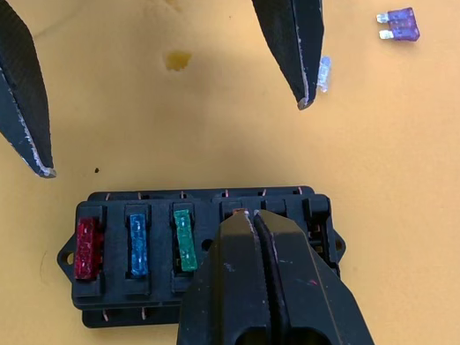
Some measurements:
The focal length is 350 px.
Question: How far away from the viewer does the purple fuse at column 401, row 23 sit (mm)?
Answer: 178 mm

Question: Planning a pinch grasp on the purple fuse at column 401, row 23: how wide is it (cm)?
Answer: 2 cm

